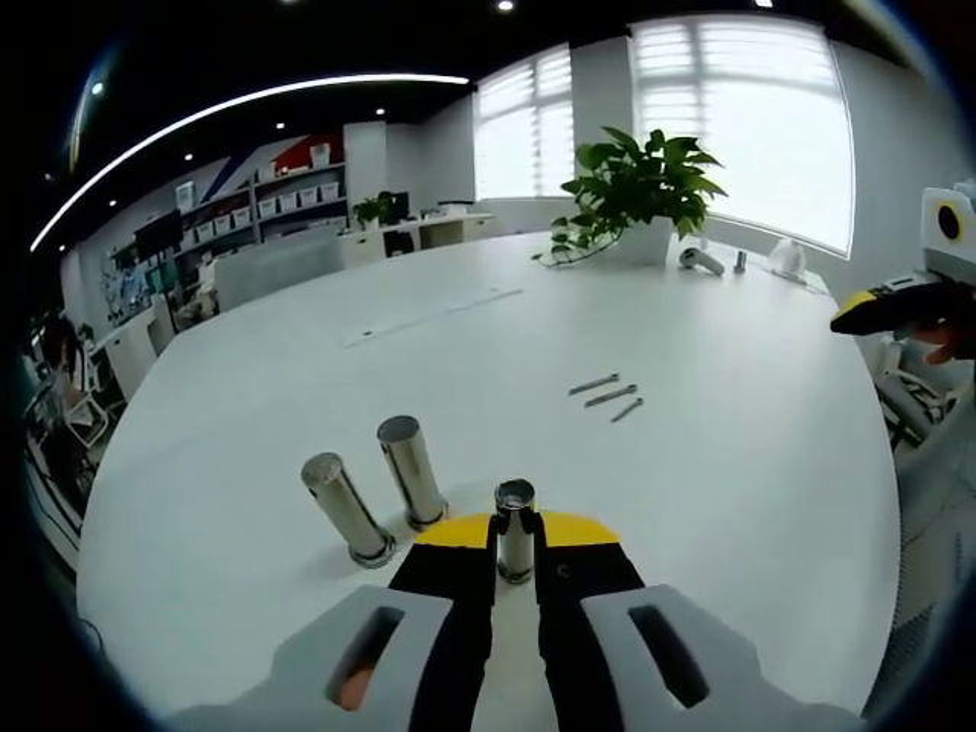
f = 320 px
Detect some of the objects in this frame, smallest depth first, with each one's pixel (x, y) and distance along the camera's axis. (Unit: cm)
- small grey cylinder: [514, 499], 10.7 cm
- small grey cylinder: [324, 475], 10.9 cm
- small grey cylinder: [401, 439], 12.8 cm
- green potted plant: [630, 195], 62.7 cm
- white desk: [368, 246], 247.2 cm
- green potted plant: [369, 212], 277.1 cm
- white storage bin: [269, 206], 326.9 cm
- white storage bin: [321, 154], 342.9 cm
- white storage bin: [288, 202], 345.3 cm
- white storage bin: [328, 191], 378.3 cm

